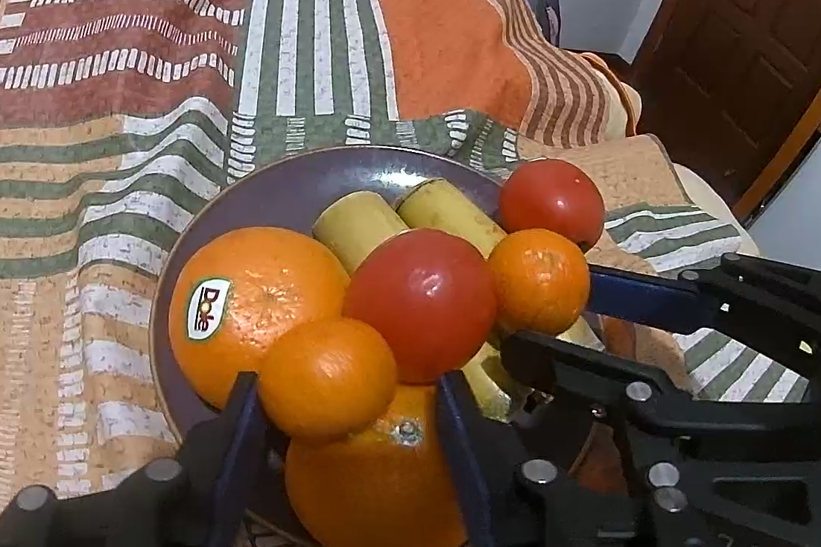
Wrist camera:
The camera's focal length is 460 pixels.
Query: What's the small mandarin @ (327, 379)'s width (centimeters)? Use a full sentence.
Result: From the image, the width of the small mandarin @ (327, 379) is estimated at 3.4 centimeters.
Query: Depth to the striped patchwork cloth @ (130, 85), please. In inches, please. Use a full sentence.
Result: The striped patchwork cloth @ (130, 85) sits 9.1 inches from the camera.
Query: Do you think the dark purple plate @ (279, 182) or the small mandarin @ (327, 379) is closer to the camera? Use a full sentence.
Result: From the camera's viewpoint, the closer of the dark purple plate @ (279, 182) and the small mandarin @ (327, 379) is the small mandarin.
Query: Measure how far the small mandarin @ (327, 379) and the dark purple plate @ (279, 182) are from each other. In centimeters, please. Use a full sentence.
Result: The direct distance between the small mandarin @ (327, 379) and the dark purple plate @ (279, 182) works out to 14.4 centimeters.
